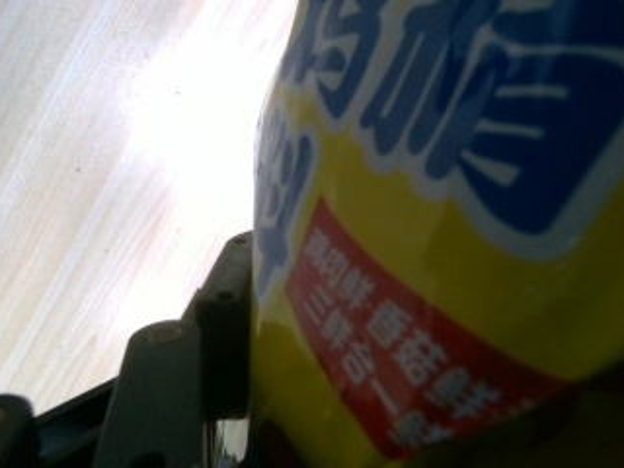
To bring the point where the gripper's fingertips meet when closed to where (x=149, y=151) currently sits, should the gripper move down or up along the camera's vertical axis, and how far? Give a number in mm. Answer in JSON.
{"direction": "up", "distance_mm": 43}

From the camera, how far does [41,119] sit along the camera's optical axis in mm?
175

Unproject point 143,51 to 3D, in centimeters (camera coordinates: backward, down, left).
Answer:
(-17.4, -7.5, 7.0)

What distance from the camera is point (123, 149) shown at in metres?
0.18

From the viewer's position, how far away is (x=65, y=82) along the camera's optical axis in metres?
0.17

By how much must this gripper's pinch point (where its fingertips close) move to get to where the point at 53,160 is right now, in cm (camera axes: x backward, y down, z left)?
(-6.8, -3.8, 11.9)

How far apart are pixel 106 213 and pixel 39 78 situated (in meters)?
0.06

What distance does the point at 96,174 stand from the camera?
18.4 cm

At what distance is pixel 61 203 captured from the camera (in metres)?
0.18

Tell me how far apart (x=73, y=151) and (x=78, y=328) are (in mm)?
83

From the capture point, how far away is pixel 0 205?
0.595 ft

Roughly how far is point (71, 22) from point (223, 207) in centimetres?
9.5

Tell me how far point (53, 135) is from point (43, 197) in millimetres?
27

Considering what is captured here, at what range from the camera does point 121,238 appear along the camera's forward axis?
0.631 ft

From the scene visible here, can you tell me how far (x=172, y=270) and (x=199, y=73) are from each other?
9.1cm

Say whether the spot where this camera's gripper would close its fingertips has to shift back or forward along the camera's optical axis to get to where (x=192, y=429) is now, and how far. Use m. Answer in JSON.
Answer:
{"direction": "back", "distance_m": 0.055}

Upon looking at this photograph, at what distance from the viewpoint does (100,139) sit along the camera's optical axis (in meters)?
0.18

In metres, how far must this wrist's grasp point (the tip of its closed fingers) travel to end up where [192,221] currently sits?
0.11

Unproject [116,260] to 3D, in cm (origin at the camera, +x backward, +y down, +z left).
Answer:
(-19.4, 1.2, 9.0)

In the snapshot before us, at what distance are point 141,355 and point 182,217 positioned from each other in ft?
0.43

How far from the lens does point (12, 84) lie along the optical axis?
0.524ft

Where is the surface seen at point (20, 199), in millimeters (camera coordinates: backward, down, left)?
(-182, -15, 126)
